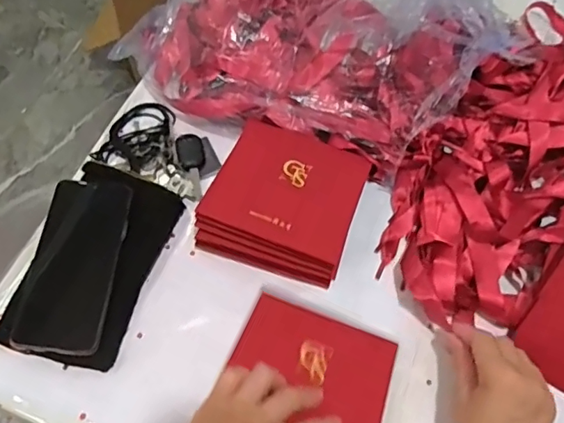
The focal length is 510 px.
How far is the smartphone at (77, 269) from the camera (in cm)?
48.6
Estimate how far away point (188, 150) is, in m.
0.57
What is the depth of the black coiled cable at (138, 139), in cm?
58.4
